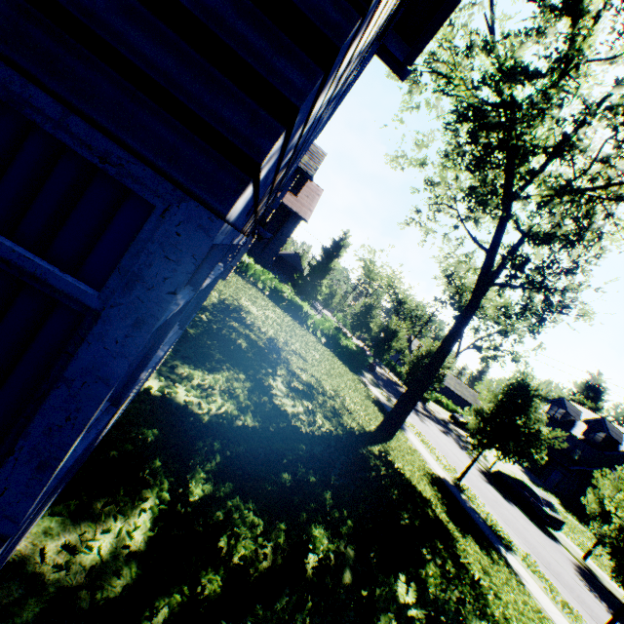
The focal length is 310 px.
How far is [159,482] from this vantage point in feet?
10.8

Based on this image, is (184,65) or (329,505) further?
(329,505)

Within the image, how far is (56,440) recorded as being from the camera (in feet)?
4.13

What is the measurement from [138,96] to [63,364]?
41.3 inches

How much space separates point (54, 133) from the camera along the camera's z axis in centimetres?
105

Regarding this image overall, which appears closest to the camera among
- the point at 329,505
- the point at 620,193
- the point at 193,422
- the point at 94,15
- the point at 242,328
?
the point at 94,15

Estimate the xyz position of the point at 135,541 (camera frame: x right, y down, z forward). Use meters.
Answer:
(-1.55, 2.01, 2.73)

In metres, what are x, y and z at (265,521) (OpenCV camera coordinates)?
(-0.56, 2.54, 3.79)

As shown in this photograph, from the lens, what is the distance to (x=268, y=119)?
1.16 m

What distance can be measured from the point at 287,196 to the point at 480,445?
23993mm

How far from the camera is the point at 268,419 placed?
20.7 feet

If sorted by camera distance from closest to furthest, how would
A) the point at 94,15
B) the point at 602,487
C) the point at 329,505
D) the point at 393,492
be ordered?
1. the point at 94,15
2. the point at 329,505
3. the point at 393,492
4. the point at 602,487

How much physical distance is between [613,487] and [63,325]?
28709mm

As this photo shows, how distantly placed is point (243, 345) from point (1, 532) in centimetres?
805

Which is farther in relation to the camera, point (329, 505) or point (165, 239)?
point (329, 505)

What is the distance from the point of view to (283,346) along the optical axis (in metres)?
13.0

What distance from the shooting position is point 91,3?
998 mm

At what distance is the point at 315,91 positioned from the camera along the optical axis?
1.24 meters

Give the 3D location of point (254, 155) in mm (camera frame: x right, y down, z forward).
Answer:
(-215, -589, 1174)

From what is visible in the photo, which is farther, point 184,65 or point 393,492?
point 393,492

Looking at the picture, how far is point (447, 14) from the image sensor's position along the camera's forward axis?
4820 millimetres

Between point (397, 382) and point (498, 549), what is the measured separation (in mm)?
30821

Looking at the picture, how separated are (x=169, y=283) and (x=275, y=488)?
4.22m
